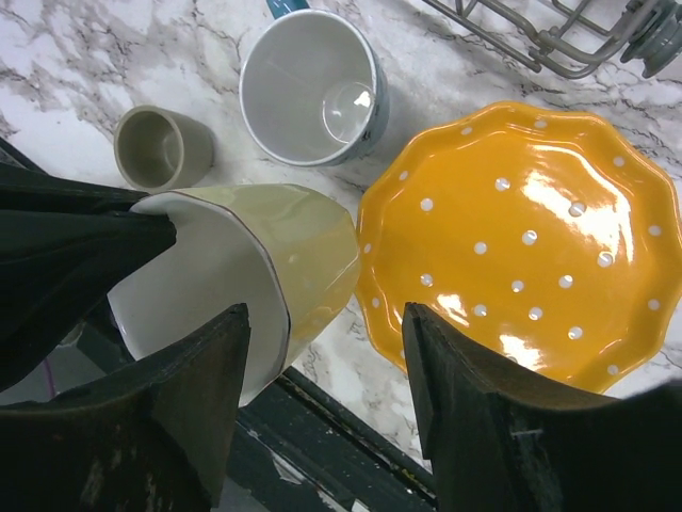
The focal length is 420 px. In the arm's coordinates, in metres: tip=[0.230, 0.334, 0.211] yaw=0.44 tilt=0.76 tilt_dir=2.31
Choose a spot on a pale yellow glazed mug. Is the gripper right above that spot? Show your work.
Pale yellow glazed mug: pixel (273, 248)
Where the gripper would land: (396, 256)
Error right in the picture ≈ -0.016 m
Error up in the picture ≈ 0.024 m
Picture right, in the arm's axes = (cos(yaw), sin(yaw)) = (cos(0.44), sin(0.44)) = (0.905, 0.426)
Picture up, in the arm's axes = (-sin(yaw), cos(yaw)) = (-0.426, 0.905)
Move = error right × picture right + error up × picture up = -0.016 × (0.905, 0.426) + 0.024 × (-0.426, 0.905) = (-0.025, 0.015) m
Target = tip + move = (0.230, 0.334) + (-0.025, 0.015) = (0.205, 0.349) m
Length of the move = √((-0.025)² + 0.015²) = 0.029 m
Lined up (within 0.02 m)? 0.029 ≥ 0.02, so no
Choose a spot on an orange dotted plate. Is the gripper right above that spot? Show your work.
Orange dotted plate: pixel (517, 219)
Where the gripper would land: (396, 256)
Error right in the picture ≈ 0.076 m
Error up in the picture ≈ 0.026 m
Picture right, in the arm's axes = (cos(yaw), sin(yaw)) = (cos(0.44), sin(0.44)) = (0.905, 0.426)
Picture up, in the arm's axes = (-sin(yaw), cos(yaw)) = (-0.426, 0.905)
Move = error right × picture right + error up × picture up = 0.076 × (0.905, 0.426) + 0.026 × (-0.426, 0.905) = (0.058, 0.056) m
Target = tip + move = (0.230, 0.334) + (0.058, 0.056) = (0.288, 0.390) m
Length of the move = √(0.058² + 0.056²) = 0.081 m
Lined up (within 0.02 m)? 0.081 ≥ 0.02, so no
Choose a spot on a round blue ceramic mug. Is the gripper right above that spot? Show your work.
Round blue ceramic mug: pixel (313, 91)
Where the gripper would land: (396, 256)
Error right in the picture ≈ -0.064 m
Error up in the picture ≈ 0.118 m
Picture right, in the arm's axes = (cos(yaw), sin(yaw)) = (cos(0.44), sin(0.44)) = (0.905, 0.426)
Picture up, in the arm's axes = (-sin(yaw), cos(yaw)) = (-0.426, 0.905)
Move = error right × picture right + error up × picture up = -0.064 × (0.905, 0.426) + 0.118 × (-0.426, 0.905) = (-0.108, 0.080) m
Target = tip + move = (0.230, 0.334) + (-0.108, 0.080) = (0.122, 0.414) m
Length of the move = √((-0.108)² + 0.080²) = 0.134 m
Lined up (within 0.02 m)? 0.134 ≥ 0.02, so no
